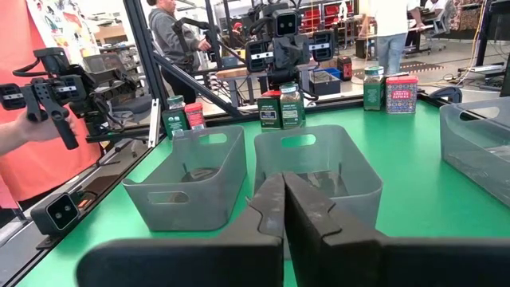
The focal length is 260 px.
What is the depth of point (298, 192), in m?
0.08
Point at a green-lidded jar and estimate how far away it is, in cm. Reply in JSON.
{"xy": [374, 78], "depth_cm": 66.2}
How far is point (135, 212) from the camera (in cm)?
43.9
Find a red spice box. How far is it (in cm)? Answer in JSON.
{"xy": [401, 84], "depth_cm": 61.8}
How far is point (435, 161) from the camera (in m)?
0.43
